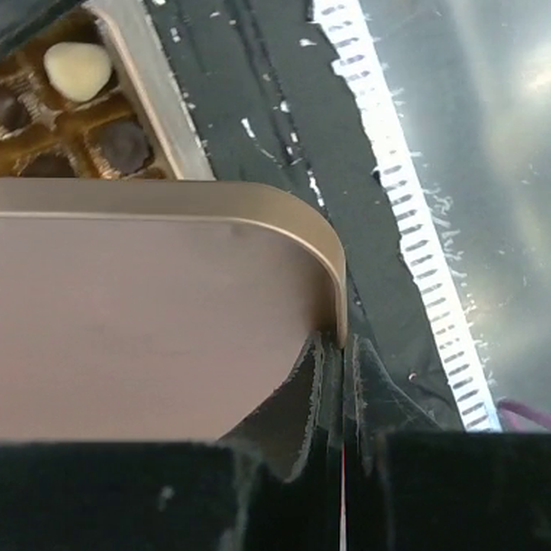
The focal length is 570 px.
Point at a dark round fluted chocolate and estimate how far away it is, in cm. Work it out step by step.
Position in the image: (125, 148)
Endpoints: (112, 121), (136, 169)
Size in the image = √((136 - 112)² + (169 - 121)²) = 54 px
Actual size ≈ 3.0 cm
Distance from the camera = focal length × actual size / size in the image = 570 × 3.0 / 54 = 31.7 cm
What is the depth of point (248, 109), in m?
0.363
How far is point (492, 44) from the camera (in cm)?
39.8
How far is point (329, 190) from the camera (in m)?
0.380
